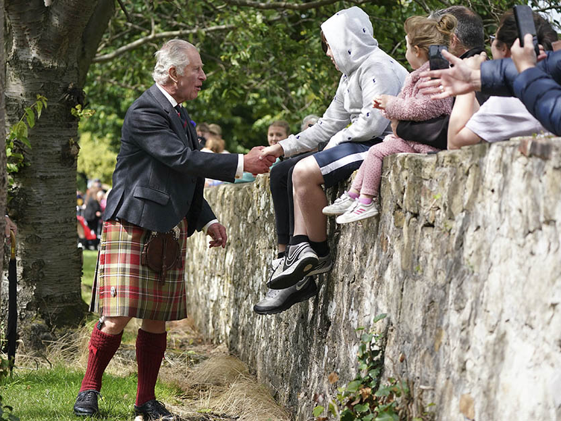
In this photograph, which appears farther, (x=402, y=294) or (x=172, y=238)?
(x=172, y=238)

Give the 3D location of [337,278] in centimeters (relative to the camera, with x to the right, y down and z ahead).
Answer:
(31, 37, 857)

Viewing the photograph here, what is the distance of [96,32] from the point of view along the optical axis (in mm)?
14368

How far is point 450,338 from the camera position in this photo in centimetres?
571

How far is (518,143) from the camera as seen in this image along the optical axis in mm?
4976

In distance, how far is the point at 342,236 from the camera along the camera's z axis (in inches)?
333

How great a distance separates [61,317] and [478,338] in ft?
28.8

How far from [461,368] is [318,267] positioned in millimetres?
3239

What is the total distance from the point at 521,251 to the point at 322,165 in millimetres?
3518

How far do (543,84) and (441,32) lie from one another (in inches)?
91.2

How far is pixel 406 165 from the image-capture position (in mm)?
6801

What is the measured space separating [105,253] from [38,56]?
4.17m

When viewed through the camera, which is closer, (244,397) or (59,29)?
(244,397)

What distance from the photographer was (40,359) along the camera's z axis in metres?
12.9

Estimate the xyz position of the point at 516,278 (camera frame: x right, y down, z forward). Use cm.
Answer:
(73, 21, 487)

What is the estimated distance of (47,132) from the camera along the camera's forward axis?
13.4 meters

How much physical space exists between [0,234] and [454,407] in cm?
260

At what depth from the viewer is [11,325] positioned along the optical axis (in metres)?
9.38

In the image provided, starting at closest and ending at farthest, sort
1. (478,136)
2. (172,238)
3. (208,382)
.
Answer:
(478,136), (172,238), (208,382)

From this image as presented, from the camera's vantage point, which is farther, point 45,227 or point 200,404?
point 45,227

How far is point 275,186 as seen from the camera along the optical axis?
9.13m

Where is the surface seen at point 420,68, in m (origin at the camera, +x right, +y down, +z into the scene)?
(0.65, -0.65, 7.27)

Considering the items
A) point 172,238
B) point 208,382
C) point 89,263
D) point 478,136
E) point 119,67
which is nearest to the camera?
point 478,136
